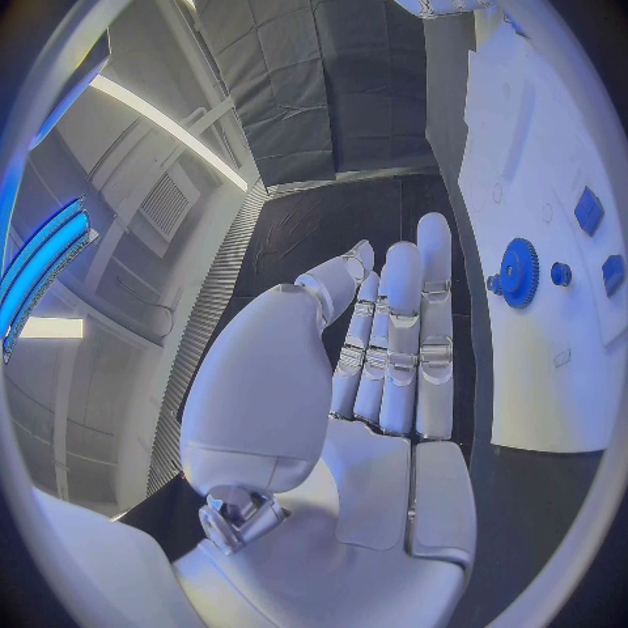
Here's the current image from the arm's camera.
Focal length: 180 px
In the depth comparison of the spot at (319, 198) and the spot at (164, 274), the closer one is the spot at (319, 198).
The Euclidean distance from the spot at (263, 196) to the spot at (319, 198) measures six hundred fifteen millimetres.
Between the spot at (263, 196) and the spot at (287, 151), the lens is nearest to the spot at (287, 151).
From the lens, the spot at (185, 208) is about one thousand four hundred fifty-two millimetres away.
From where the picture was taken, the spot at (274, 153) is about one thousand eighteen millimetres away.
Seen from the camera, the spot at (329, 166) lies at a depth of one thousand thirty-three millimetres.
